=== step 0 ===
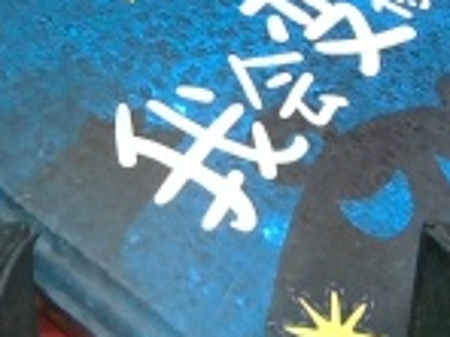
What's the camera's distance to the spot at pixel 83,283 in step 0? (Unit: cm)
9 centimetres from the camera.
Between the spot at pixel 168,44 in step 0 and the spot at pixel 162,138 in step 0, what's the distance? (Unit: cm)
That's roughly 3 centimetres.
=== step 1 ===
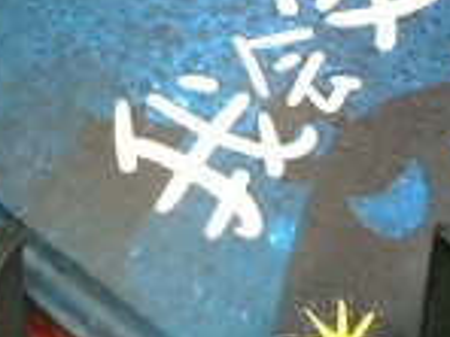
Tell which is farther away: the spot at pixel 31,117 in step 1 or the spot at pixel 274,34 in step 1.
the spot at pixel 274,34 in step 1
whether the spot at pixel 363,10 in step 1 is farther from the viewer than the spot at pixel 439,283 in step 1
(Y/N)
Y
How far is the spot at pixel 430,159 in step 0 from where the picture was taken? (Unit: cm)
It's about 12 centimetres away.
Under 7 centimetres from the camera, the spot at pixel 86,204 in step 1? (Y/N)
N
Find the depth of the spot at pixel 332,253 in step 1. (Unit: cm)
Somewhere near 11 centimetres.
